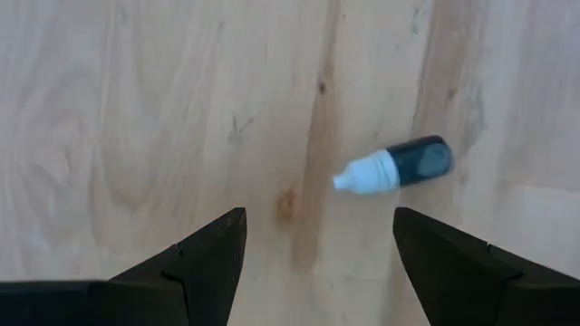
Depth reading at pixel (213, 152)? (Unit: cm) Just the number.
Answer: 13.5
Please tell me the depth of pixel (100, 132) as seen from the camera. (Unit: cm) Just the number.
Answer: 13.0
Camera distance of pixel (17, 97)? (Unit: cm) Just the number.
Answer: 12.5
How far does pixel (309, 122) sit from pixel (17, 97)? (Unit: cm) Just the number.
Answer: 12.8
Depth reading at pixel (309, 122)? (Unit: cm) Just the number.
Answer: 13.8
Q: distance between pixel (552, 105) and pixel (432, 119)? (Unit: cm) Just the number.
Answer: 6.5
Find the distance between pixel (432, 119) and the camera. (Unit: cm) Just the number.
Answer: 14.4
